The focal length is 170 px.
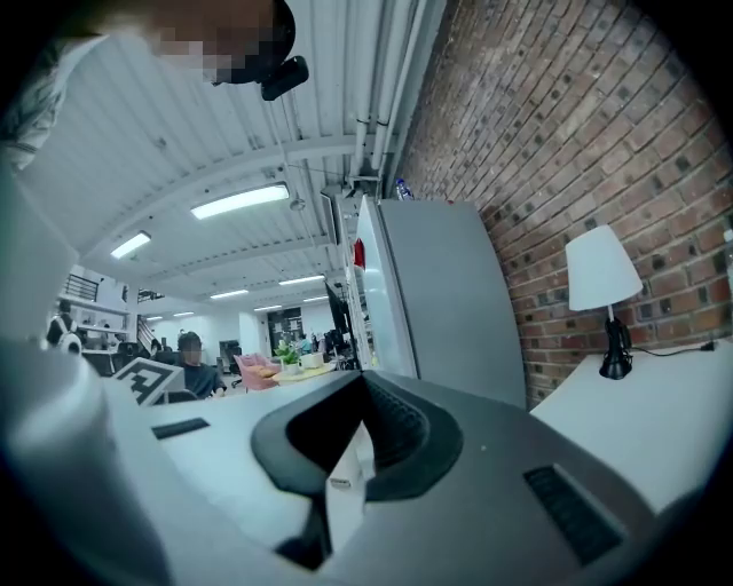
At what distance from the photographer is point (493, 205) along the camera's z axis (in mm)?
648

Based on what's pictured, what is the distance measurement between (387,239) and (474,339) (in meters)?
0.480

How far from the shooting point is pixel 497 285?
60.3 centimetres

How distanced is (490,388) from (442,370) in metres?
0.234

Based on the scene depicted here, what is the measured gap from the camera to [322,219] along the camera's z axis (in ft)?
9.115

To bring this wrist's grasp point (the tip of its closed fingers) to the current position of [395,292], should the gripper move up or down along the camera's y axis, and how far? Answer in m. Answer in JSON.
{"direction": "up", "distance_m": 0.045}

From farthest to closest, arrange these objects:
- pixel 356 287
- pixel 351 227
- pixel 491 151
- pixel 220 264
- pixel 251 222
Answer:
pixel 220 264
pixel 251 222
pixel 351 227
pixel 356 287
pixel 491 151

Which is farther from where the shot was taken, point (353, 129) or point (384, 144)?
point (353, 129)

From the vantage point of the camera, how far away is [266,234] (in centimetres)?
279.8

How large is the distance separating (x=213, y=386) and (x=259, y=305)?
348.7cm

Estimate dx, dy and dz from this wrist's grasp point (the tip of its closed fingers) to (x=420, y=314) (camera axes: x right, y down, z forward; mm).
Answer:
(201, 27, 445)

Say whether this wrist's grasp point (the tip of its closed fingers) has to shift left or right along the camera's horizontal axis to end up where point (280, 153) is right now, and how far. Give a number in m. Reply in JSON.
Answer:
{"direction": "left", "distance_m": 0.781}

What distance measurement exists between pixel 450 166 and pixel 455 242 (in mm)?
609

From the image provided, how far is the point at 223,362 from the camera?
379.8 centimetres

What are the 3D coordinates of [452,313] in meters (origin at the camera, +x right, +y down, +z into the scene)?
(0.317, 0.081, 0.561)

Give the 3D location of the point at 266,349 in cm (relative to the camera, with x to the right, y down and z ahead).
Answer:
(-249.5, 155.7, 404.8)

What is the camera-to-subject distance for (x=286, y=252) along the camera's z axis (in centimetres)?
321.1

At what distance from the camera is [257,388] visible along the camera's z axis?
2412mm

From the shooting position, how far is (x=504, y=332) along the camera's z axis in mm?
558

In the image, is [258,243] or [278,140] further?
[258,243]

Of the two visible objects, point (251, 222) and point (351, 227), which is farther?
point (251, 222)

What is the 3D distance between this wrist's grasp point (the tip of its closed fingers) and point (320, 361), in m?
1.682

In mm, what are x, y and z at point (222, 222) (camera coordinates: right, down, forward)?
(-2192, -1062, 2190)

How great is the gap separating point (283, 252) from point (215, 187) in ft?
5.582

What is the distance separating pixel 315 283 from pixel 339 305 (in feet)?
5.786

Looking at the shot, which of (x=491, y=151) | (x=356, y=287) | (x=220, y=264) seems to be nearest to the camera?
(x=491, y=151)

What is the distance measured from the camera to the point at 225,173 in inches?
50.29
